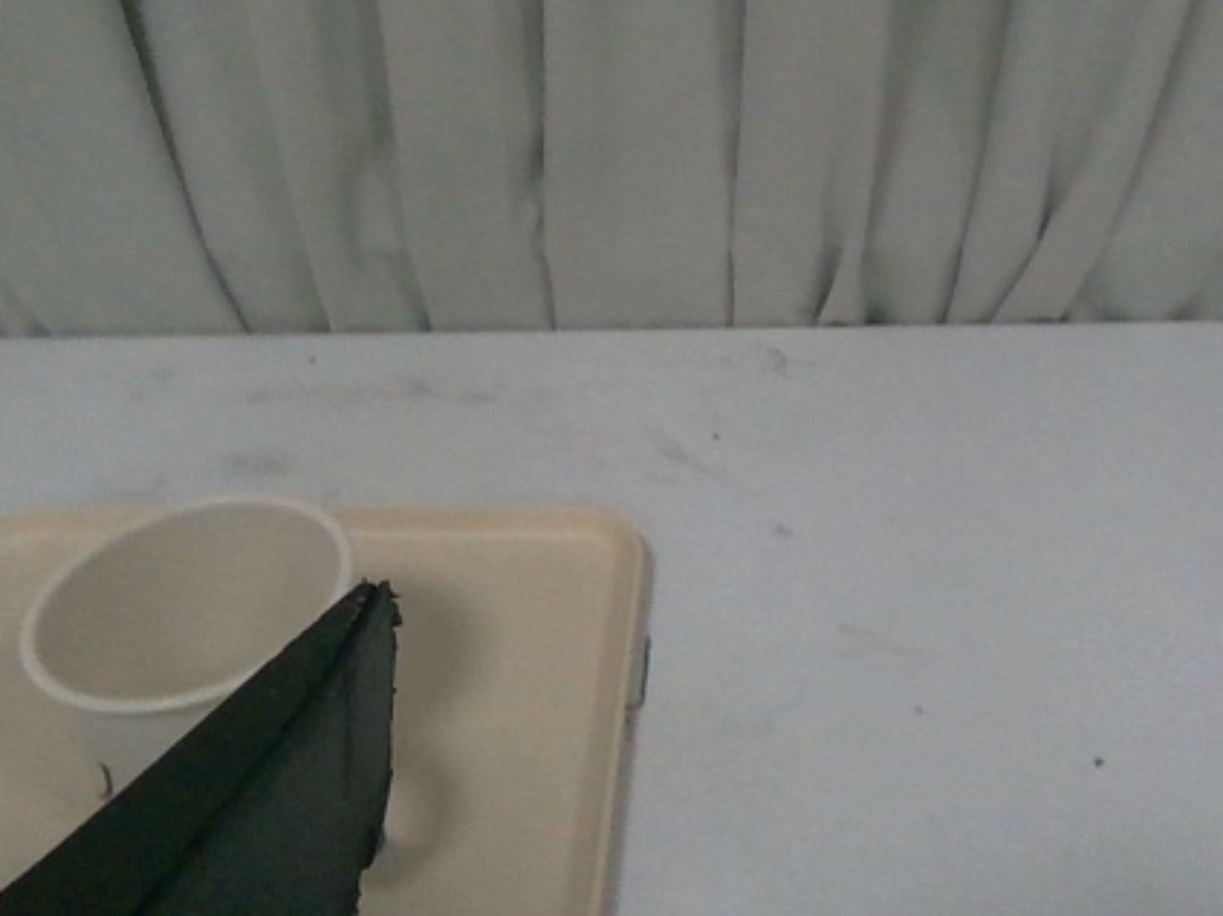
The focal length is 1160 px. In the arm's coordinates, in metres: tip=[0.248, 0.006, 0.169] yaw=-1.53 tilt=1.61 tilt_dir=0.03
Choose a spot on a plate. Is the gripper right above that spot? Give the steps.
Plate: at (539, 755)
Going straight down, the gripper lands: below the picture
Error right in the picture ≈ -0.078 m
Error up in the picture ≈ 0.209 m
Picture right, in the arm's axes = (cos(yaw), sin(yaw)) = (cos(-1.53), sin(-1.53)) = (0.041, -0.999)
Picture up, in the arm's axes = (-sin(yaw), cos(yaw)) = (0.999, 0.041)
Move = error right × picture right + error up × picture up = -0.078 × (0.041, -0.999) + 0.209 × (0.999, 0.041) = (0.206, 0.086) m
Target = tip + move = (0.248, 0.006) + (0.206, 0.086) = (0.454, 0.092) m
Length of the move = √(0.206² + 0.086²) = 0.223 m
Lined up (within 0.02 m)? 0.223 ≥ 0.02, so no
